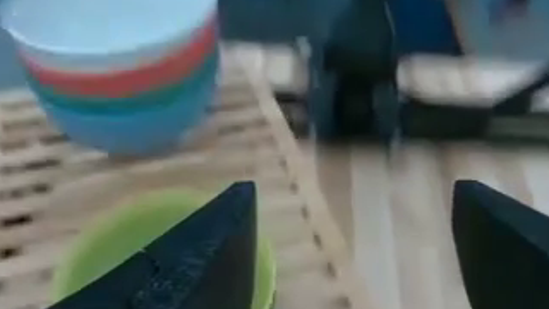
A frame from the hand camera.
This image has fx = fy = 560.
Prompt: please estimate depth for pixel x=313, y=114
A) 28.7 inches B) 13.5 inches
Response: A) 28.7 inches

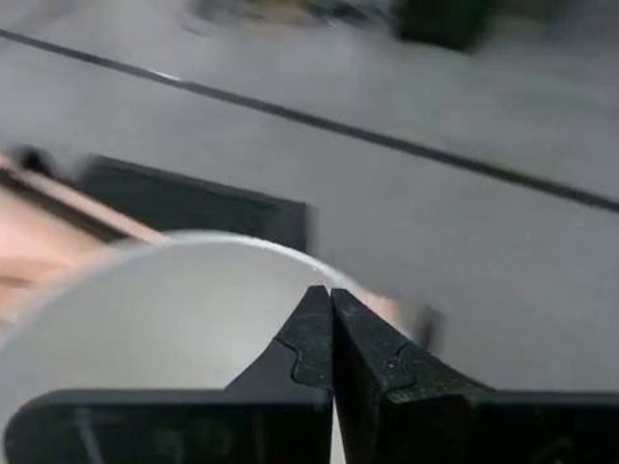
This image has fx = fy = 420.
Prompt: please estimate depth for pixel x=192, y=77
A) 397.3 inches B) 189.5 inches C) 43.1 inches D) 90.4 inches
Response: D) 90.4 inches

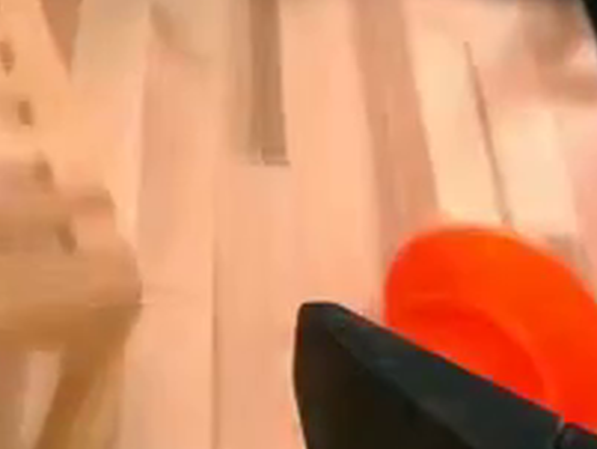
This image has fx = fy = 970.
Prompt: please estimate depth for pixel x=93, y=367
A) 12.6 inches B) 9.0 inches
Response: A) 12.6 inches

